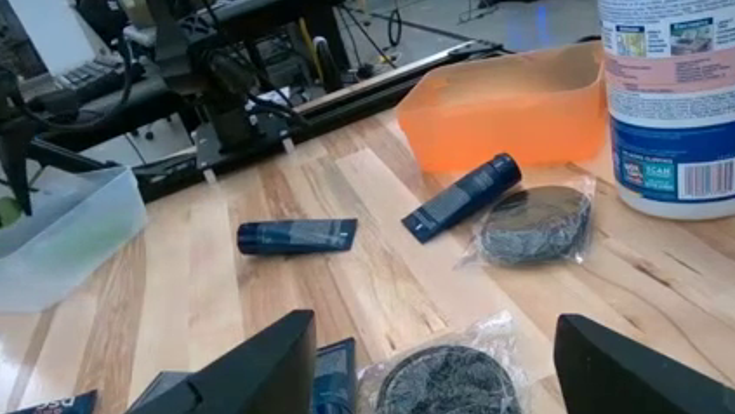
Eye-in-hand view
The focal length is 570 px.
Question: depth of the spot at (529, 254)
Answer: About 38.1 centimetres.

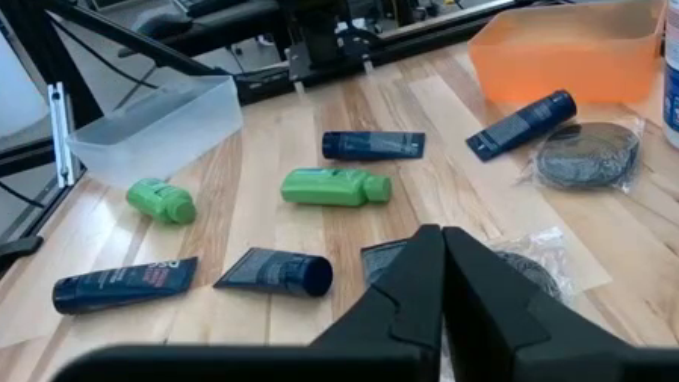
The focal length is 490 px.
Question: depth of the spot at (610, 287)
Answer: About 28.2 centimetres.

